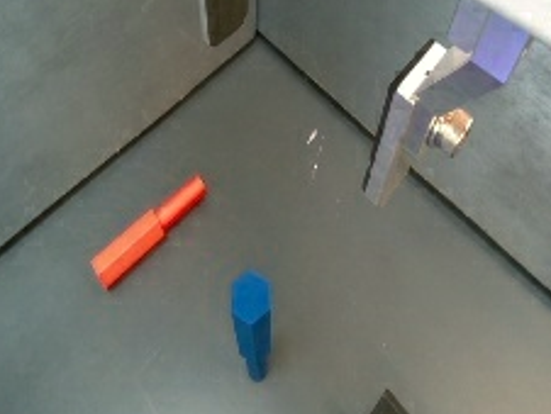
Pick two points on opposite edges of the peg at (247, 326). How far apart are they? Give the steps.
Physical size ~ 1.8 cm
Opposite edges: (235, 326), (269, 326)
Size in the image = 269 - 235 = 34 px
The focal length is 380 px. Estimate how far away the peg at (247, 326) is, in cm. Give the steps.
Depth = focal length * physical size / size in the image = 380 * 1.8 / 34 = 20.1 cm
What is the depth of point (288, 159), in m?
0.365
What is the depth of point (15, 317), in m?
0.295
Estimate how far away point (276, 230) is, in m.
0.331
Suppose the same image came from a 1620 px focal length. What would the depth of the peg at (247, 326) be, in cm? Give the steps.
Depth = focal length * physical size / size in the image = 1620 * 1.8 / 34 = 85.8 cm
